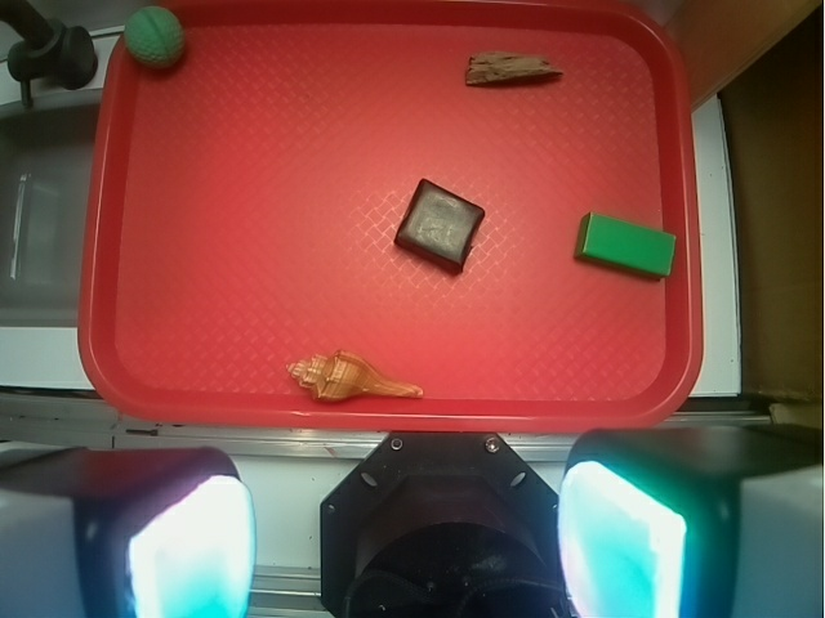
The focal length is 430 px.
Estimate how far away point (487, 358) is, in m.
0.28
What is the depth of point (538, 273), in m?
0.28
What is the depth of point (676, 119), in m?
0.28
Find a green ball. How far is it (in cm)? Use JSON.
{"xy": [156, 34], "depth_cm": 28.5}
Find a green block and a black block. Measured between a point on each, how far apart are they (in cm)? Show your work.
Green block: pixel (625, 246), depth ≈ 27.2 cm
Black block: pixel (438, 225), depth ≈ 27.0 cm
Offset in the image plane ≈ 12.3 cm
Depth offset = 27.2 − 27.0 = 0.2 cm
Total distance = √(offset in the image plane² + depth offset²) = √(12.3² + 0.2²) = 12.3 cm
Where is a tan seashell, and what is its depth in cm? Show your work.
Position in the image: (346, 376)
Edges: (353, 356), (356, 397)
Size in pixels = √((356 − 353)² + (397 − 356)²) = 41 px
Real size ≈ 2.6 cm
Depth = focal length × real size / size in pixels = 430 × 2.6 / 41 = 27.3 cm
